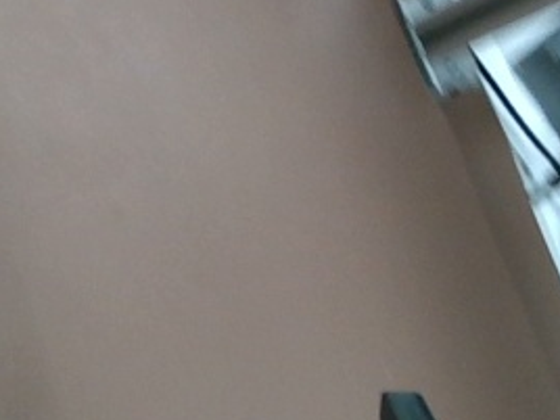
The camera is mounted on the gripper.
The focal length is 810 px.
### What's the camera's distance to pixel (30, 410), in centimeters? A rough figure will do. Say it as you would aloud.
fifty-four centimetres

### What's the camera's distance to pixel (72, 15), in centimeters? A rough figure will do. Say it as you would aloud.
fifty-six centimetres

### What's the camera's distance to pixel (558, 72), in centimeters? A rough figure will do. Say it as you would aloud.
sixty centimetres

